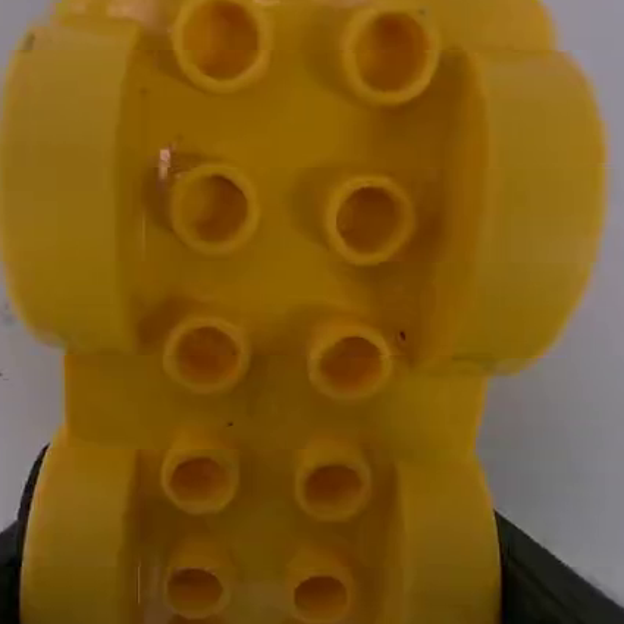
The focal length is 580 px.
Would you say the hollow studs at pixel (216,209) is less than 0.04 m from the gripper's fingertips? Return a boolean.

False

